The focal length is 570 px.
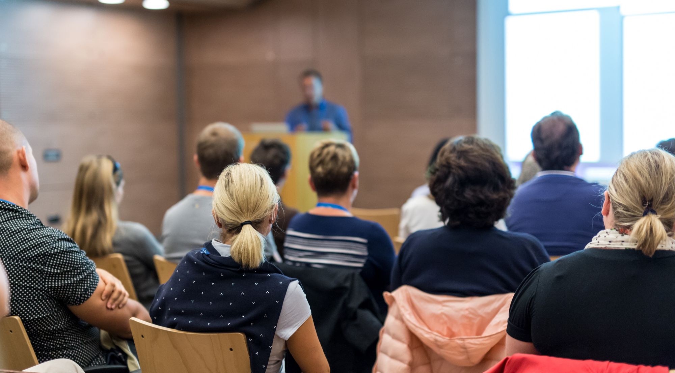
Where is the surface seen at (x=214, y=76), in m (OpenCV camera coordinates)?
(-1.54, -1.37, 7.18)

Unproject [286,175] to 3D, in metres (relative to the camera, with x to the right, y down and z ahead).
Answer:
(-0.28, -0.06, 3.14)

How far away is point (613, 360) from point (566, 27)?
4744mm

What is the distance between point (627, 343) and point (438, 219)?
1.49m

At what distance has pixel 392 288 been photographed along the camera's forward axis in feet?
6.93

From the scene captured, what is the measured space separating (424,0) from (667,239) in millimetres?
5066

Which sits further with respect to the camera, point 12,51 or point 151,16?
point 151,16

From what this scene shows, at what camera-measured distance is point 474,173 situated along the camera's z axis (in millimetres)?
2010

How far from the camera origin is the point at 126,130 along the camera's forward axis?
6.66m

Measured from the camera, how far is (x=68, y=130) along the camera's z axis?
19.9ft

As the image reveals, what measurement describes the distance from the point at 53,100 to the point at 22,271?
4757mm

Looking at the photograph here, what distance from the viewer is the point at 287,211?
2.99 meters

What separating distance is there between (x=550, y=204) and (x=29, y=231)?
192 cm

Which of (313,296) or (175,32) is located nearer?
(313,296)

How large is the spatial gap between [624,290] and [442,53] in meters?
4.91

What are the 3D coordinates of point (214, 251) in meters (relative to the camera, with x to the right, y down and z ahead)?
(-0.35, 0.19, 1.64)

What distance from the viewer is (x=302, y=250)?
2.37 m

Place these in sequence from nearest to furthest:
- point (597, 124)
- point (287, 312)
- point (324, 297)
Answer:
1. point (287, 312)
2. point (324, 297)
3. point (597, 124)

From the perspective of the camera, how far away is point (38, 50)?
18.9 feet

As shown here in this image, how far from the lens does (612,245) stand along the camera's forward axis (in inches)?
54.6

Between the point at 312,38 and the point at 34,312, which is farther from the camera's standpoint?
the point at 312,38

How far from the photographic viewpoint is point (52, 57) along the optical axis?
5.88 metres

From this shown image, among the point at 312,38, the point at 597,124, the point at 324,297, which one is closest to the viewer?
the point at 324,297
